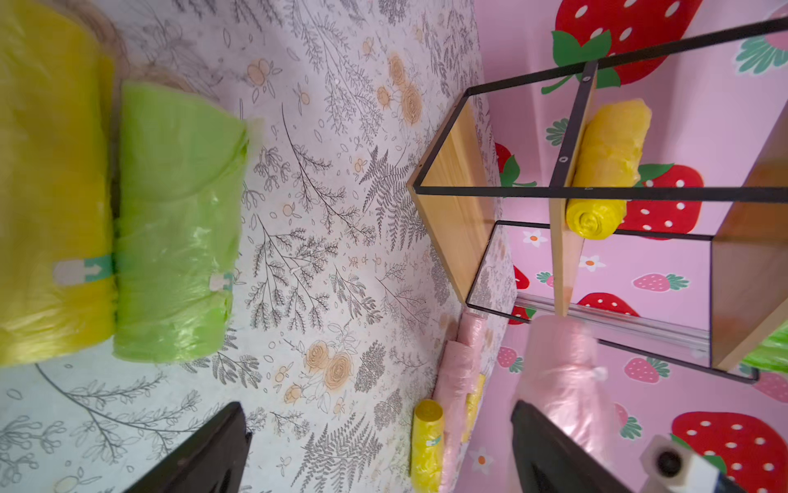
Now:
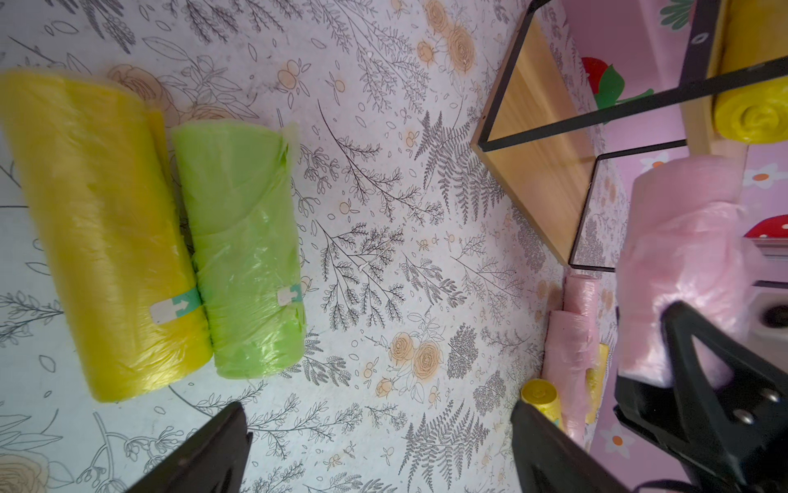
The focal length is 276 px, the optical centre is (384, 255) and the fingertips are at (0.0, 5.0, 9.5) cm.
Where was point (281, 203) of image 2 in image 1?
[232, 190]
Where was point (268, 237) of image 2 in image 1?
[213, 220]
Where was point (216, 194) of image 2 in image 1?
[164, 163]
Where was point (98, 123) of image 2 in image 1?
[46, 51]
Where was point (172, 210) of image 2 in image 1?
[105, 165]
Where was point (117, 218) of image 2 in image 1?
[39, 156]
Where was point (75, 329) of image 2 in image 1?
out of view
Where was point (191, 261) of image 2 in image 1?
[114, 224]
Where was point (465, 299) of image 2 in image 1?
[381, 318]
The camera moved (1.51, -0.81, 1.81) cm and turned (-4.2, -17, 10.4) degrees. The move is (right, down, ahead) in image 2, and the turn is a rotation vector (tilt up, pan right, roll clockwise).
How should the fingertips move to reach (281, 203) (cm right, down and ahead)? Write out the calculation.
Match in image 1: (232, 190)
Lens distortion: small
Corrected for the turn = (232, 190) rotated by (4.2, 17, -10.4) degrees = (315, 196)
Parallax in x = 315 - 281 = 34 px
Pixels from centre = 315 - 384 = -69 px
Depth = (focal length * move right - pixels from centre * move ahead) / parallax = (276 * 1.51 - (-69) * 1.81) / 34 = (416.76 - (-124.89)) / 34 = 541.65 / 34 = 15.9 cm
Right of the camera ≈ -6.0 cm
Down from the camera ≈ -2.8 cm
From the fingertips = (right, down, depth) - fingertips = (-6.0, -2.8, 15.9) - (0.0, 5.0, 9.5) = (-6.0, -7.8, 6.4) cm
Between the fingers? no
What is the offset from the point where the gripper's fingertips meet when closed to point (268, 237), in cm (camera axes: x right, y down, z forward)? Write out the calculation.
Match in image 1: (213, 220)
Lens distortion: small
Corrected for the turn = (213, 220) rotated by (4.2, 17, -10.4) degrees = (305, 226)
Parallax in x = 305 - 268 = 37 px
Pixels from centre = 305 - 384 = -79 px
Depth = (focal length * move right - pixels from centre * move ahead) / parallax = (276 * 1.51 - (-79) * 1.81) / 37 = (416.76 - (-142.99)) / 37 = 559.75 / 37 = 15.1 cm
Right of the camera = (x - centre x) * depth / focal length = (268 - 384) * 15.1 / 276 = -6.3 cm
Down from the camera = (y - centre y) * depth / focal length = (237 - 255) * 15.1 / 276 = -1.0 cm
From the fingertips = (right, down, depth) - fingertips = (-6.3, -1.0, 15.1) - (0.0, 5.0, 9.5) = (-6.3, -6.0, 5.6) cm
Between the fingers? no
